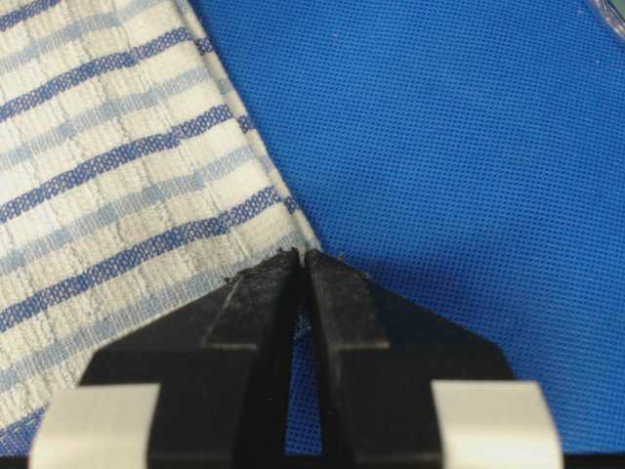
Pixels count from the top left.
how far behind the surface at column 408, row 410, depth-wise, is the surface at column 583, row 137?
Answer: 0.106 metres
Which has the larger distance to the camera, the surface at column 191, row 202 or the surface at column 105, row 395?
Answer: The surface at column 191, row 202
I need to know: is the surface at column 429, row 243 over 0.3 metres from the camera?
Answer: No
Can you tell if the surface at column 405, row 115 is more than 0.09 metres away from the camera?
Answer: Yes
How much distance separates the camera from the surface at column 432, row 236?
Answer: 0.177 metres
